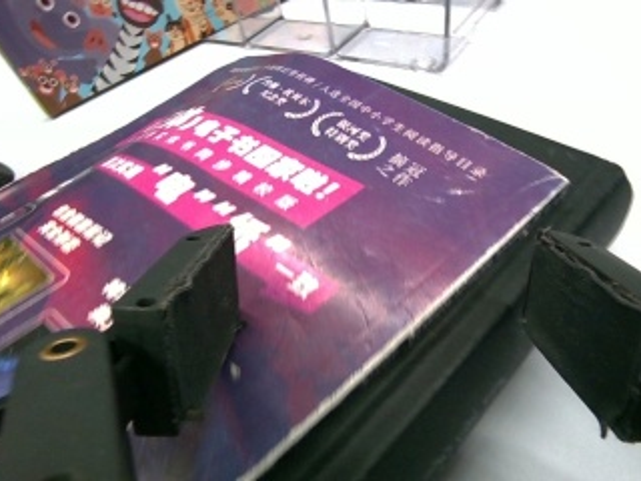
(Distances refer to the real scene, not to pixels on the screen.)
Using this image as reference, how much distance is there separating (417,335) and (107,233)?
100mm

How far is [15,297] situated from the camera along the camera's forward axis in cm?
13.2

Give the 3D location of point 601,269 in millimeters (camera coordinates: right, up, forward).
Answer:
(49, -5, 73)

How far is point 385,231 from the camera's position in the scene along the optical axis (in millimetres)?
121

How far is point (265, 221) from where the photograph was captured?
0.13 metres

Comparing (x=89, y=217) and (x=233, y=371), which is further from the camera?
(x=89, y=217)

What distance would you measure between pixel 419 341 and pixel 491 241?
0.113 ft

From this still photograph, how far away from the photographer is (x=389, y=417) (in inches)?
3.62

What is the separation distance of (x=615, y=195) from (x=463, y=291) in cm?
6.2

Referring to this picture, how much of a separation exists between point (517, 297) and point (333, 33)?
23.4cm

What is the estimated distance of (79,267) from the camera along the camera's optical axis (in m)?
0.13

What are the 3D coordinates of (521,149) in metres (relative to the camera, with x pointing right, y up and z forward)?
(0.068, 0.031, 0.142)

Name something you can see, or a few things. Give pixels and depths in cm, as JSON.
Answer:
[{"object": "slab", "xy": [511, 301], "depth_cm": 10.7}]

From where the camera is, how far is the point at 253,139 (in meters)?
0.16

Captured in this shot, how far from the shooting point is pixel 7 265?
14.1cm

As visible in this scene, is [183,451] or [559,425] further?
[559,425]

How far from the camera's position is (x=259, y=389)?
0.289 feet
